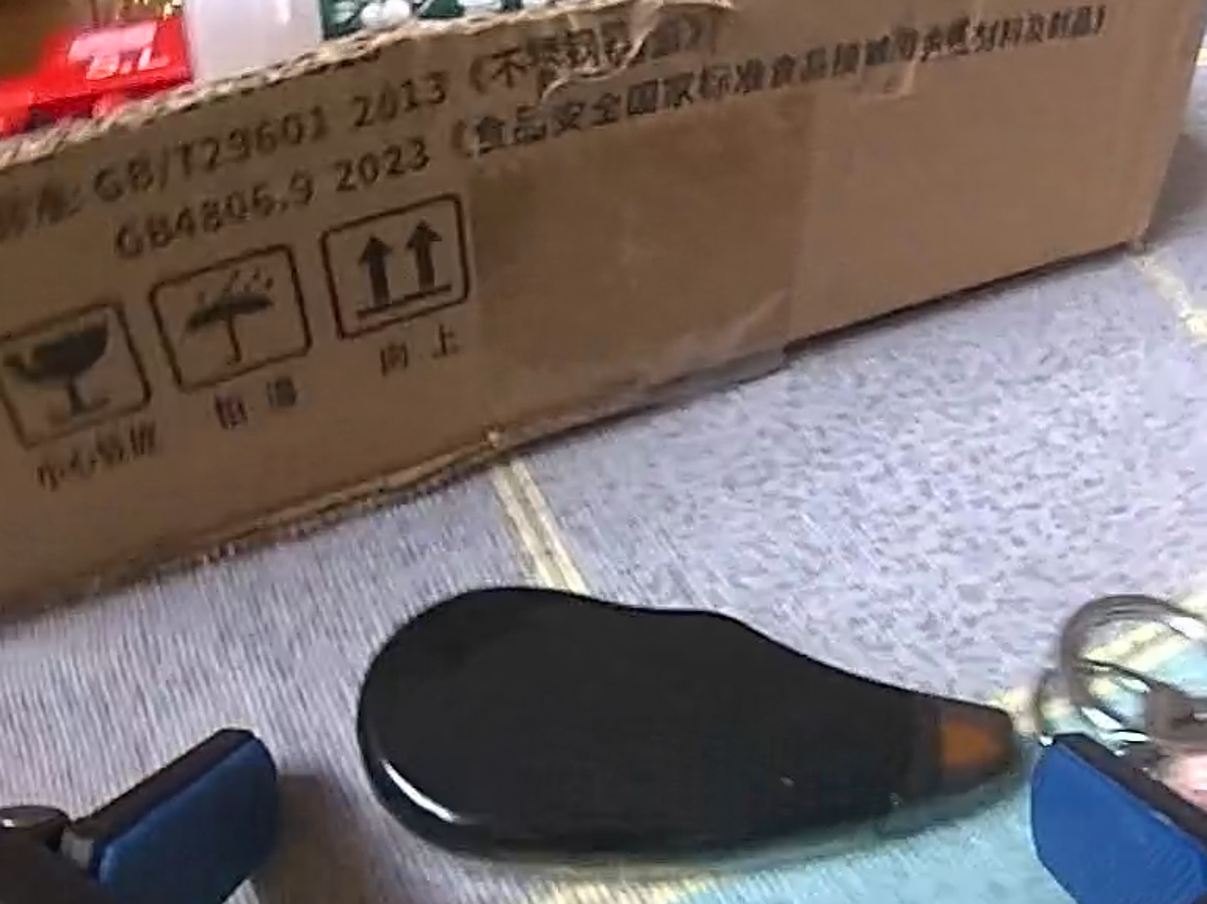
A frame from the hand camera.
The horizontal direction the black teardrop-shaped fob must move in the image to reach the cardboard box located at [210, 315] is left.
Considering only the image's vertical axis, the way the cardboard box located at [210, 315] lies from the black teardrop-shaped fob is up.
